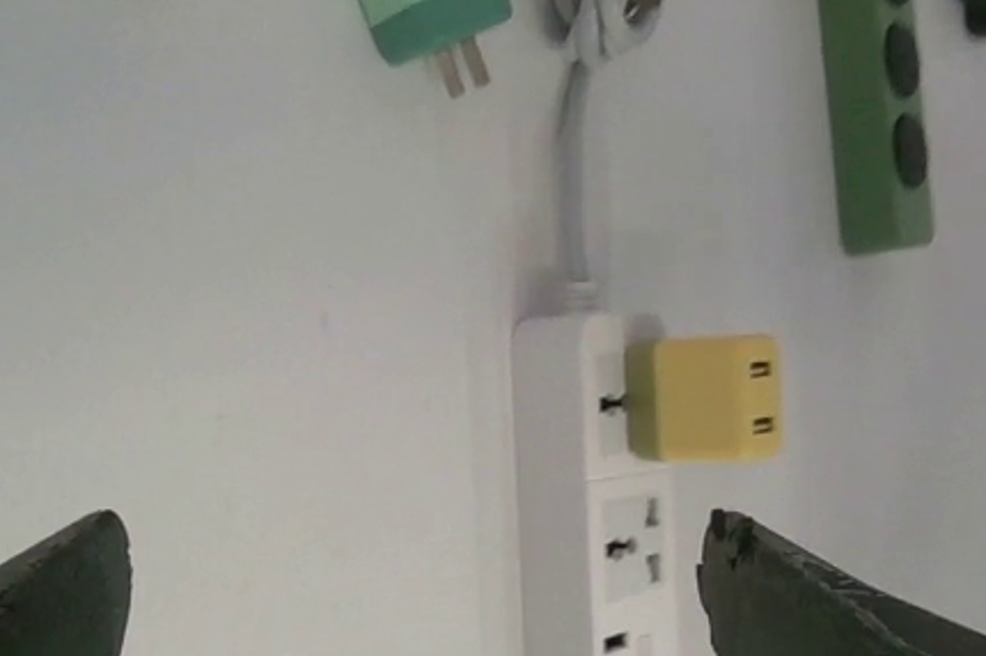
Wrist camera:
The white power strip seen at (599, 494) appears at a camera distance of 13 inches.
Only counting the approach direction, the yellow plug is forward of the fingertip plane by 5 inches.
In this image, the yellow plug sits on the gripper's right.
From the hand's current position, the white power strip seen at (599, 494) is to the right.
